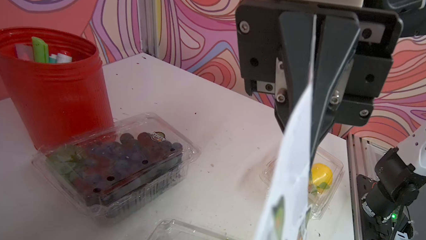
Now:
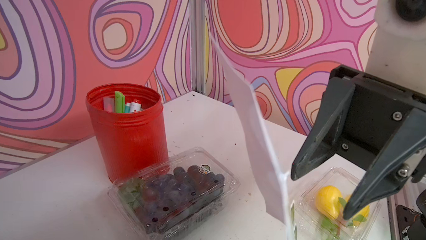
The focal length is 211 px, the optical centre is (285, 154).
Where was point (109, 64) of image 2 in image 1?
[23, 6]
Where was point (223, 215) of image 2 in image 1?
[183, 186]
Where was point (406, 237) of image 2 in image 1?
[364, 203]
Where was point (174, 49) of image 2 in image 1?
out of view
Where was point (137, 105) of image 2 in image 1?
[66, 57]
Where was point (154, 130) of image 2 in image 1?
[91, 89]
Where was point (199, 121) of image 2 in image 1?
[152, 86]
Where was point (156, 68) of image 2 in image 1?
[92, 20]
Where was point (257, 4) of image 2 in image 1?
out of view
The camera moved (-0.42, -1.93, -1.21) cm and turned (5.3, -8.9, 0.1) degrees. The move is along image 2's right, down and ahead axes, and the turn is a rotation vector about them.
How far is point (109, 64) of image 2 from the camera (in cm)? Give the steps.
In image 1: (23, 6)
Lens distortion: small, but non-square pixels can throw off triangulation
Estimated depth ≈ 49.8 cm
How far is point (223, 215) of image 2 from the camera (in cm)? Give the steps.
In image 1: (183, 186)
Lens distortion: small, but non-square pixels can throw off triangulation
Estimated depth ≈ 40.6 cm
